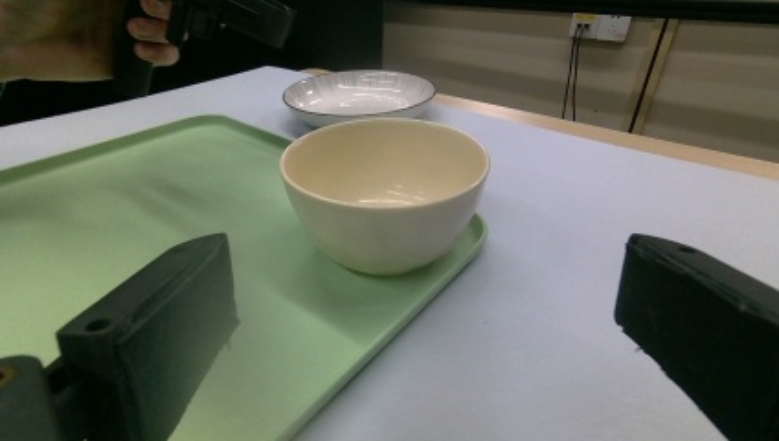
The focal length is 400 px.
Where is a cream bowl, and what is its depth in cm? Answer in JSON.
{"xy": [384, 190], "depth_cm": 29.8}
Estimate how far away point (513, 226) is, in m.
0.29
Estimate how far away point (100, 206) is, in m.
0.32
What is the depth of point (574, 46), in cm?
134.4
